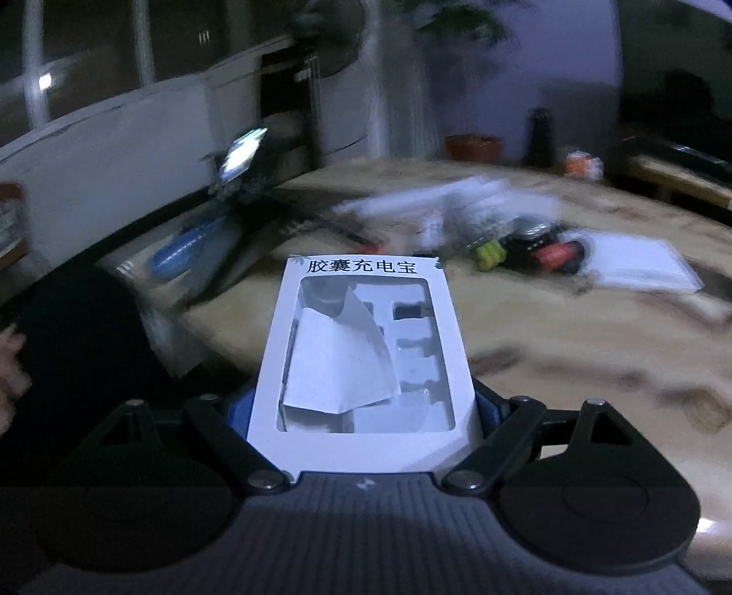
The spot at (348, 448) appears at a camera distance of 3.6 inches.
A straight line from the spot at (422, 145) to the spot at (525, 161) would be 18.1 inches long.
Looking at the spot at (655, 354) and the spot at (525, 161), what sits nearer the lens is the spot at (655, 354).
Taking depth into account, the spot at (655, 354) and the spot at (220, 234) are 17.0 inches apart.
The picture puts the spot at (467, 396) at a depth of 4.2 inches.
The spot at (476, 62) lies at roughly 50.9 inches from the camera.
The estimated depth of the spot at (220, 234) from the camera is 13.1 inches.
